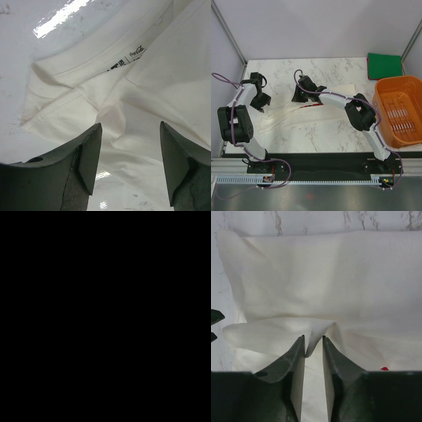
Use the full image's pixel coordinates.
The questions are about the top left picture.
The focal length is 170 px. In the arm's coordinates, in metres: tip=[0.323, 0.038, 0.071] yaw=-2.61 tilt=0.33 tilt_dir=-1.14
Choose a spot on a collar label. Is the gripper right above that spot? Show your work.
Collar label: at (136, 52)
Where the gripper would land: (128, 100)
Gap right in the image ≈ 0.009 m
Gap up in the image ≈ 0.051 m
Image right, in the arm's axes = (cos(yaw), sin(yaw)) = (cos(-2.61), sin(-2.61)) = (-0.862, -0.507)
Image up, in the arm's axes = (-sin(yaw), cos(yaw)) = (0.507, -0.862)
Move = gap right · image right + gap up · image up = 0.009 · (-0.862, -0.507) + 0.051 · (0.507, -0.862) = (0.018, -0.049) m
Target = tip + move = (0.323, 0.038) + (0.018, -0.049) = (0.341, -0.011) m
Length of the move = √(0.018² + (-0.049)²) = 0.052 m
Lined up (within 0.02 m)? 0.052 ≥ 0.02, so no
